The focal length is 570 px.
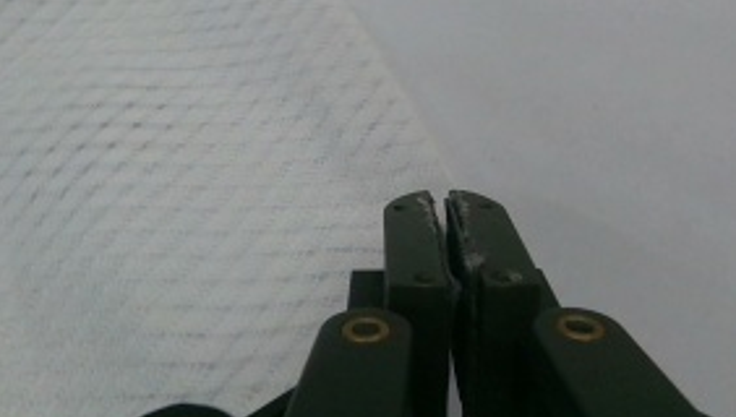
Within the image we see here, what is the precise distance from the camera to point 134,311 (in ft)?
0.419

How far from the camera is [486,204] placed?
95 mm

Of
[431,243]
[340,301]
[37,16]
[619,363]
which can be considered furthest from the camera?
[37,16]

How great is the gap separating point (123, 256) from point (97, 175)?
0.93 inches

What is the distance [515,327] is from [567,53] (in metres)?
0.096

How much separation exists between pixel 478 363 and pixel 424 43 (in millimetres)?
100

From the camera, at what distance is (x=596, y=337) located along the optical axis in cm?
6.7

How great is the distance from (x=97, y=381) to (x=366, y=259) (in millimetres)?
62

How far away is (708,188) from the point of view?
0.126 m

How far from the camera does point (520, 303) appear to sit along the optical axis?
73 millimetres

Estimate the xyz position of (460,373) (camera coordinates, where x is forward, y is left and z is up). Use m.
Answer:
(0.080, -0.013, -0.024)

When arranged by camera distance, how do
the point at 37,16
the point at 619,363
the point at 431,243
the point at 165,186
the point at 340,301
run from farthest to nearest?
1. the point at 37,16
2. the point at 165,186
3. the point at 340,301
4. the point at 431,243
5. the point at 619,363

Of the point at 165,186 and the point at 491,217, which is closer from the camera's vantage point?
the point at 491,217

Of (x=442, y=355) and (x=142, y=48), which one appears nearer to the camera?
(x=442, y=355)

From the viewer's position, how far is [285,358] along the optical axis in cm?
11.9

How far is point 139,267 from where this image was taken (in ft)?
0.432

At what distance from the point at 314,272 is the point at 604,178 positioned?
7.0 centimetres

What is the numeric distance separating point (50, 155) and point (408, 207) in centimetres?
10.0

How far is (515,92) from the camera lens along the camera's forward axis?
0.142 m

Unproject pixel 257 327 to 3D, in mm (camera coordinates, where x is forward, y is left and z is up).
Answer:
(123, 24, -26)

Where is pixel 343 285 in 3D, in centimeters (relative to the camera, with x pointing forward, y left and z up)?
(12.1, 0.5, -1.6)

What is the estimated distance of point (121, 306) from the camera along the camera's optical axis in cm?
12.8

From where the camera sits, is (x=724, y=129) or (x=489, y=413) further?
(x=724, y=129)
